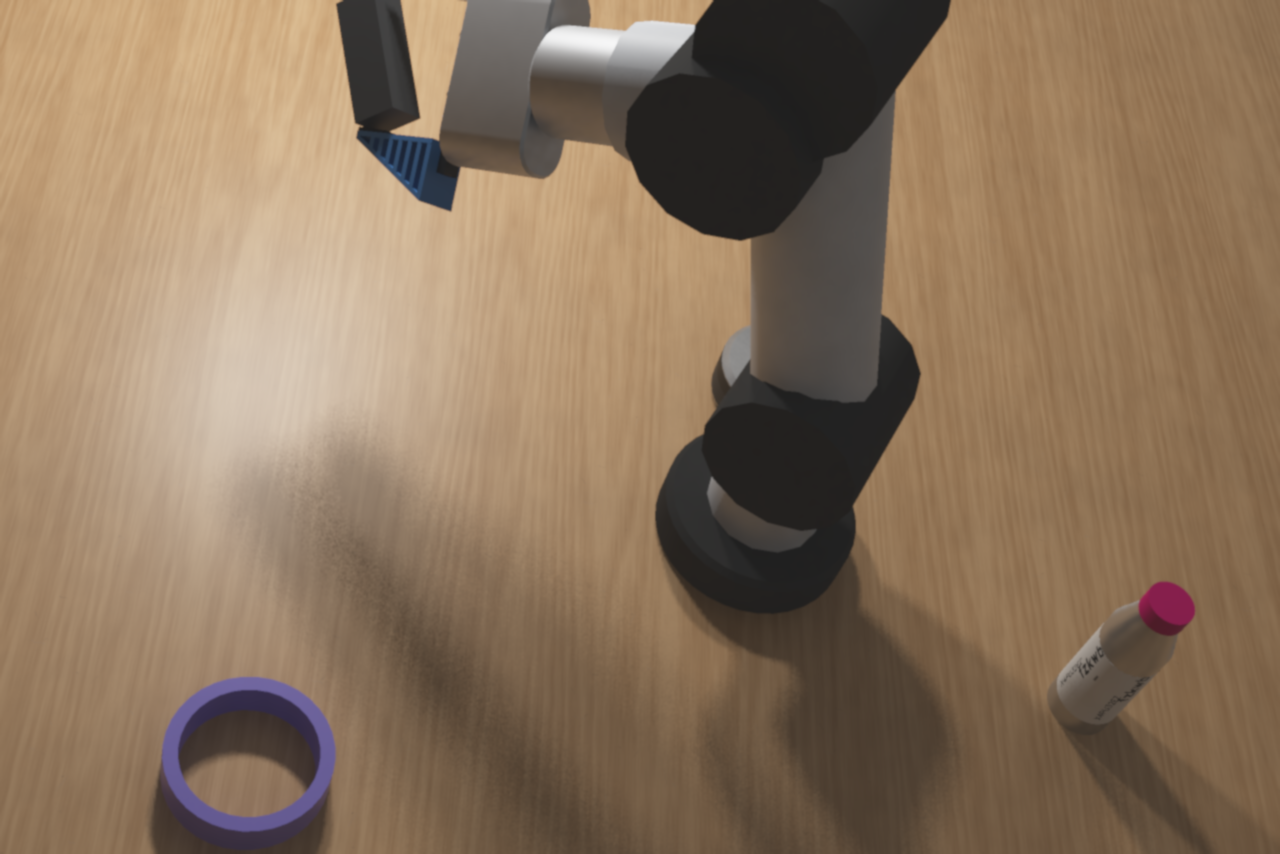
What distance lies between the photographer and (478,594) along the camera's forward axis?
1104 mm

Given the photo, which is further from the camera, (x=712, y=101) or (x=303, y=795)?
(x=303, y=795)

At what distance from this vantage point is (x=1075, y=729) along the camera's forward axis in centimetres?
115.1

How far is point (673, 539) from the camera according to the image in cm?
113.8

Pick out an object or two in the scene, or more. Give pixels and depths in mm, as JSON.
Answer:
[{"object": "bottle", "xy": [1120, 659], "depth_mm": 1090}]

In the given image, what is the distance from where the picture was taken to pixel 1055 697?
1153mm

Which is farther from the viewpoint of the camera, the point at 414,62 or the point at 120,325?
the point at 414,62

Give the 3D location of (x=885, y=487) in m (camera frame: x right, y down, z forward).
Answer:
(0.168, 0.041, 1.237)

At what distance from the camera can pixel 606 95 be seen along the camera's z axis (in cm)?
93.7

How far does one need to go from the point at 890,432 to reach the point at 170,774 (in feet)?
1.482

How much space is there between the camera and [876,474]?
1.242 metres

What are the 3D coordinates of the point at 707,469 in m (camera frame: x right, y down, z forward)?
(0.043, 0.027, 1.162)

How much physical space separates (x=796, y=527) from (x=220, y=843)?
0.373 m

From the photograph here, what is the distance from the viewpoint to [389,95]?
1.037 m

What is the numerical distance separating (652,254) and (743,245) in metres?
0.075

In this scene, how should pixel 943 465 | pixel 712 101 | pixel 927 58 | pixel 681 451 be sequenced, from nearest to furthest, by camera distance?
pixel 712 101, pixel 681 451, pixel 943 465, pixel 927 58

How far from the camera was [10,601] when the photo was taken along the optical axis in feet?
3.359

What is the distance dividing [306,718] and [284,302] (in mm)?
320
